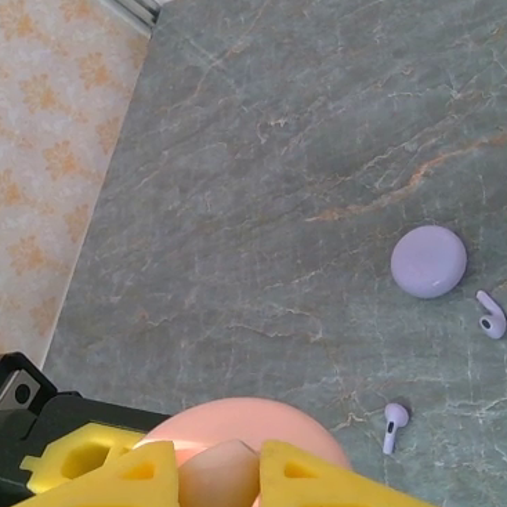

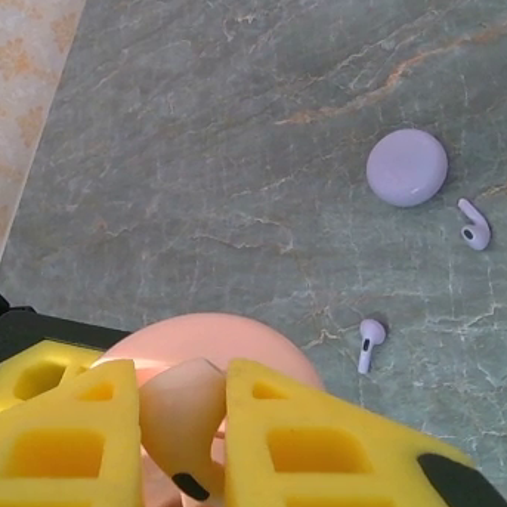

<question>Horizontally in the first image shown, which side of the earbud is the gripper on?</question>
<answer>Left</answer>
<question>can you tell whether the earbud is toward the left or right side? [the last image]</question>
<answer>Right</answer>
